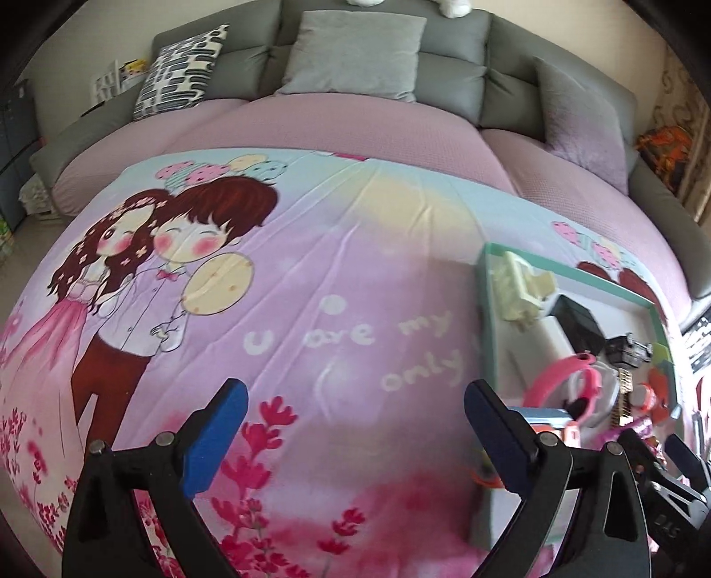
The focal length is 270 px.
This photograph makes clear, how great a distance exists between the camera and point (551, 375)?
125mm

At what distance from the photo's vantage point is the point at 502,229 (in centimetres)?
26.8

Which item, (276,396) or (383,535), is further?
(276,396)

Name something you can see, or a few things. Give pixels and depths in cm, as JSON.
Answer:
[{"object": "tray", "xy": [487, 311], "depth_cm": 17.8}]

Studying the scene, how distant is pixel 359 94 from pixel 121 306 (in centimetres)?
75.6

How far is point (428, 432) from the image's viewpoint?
0.499 ft

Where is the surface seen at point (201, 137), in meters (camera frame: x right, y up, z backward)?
(-0.326, 0.360, -0.431)

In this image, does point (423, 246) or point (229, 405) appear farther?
point (423, 246)

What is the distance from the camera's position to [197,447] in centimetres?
6.6

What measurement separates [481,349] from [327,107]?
0.599 m

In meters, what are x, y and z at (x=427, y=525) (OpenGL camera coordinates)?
(0.042, -0.126, -0.116)

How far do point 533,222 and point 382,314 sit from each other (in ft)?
0.846

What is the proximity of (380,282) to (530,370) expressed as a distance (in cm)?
13.3

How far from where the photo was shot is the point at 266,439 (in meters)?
0.142

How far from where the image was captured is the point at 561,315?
0.169 m

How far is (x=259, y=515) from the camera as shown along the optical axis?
0.372ft

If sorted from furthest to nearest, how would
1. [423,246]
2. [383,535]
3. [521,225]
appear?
[521,225], [423,246], [383,535]

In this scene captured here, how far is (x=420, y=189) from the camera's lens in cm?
29.9
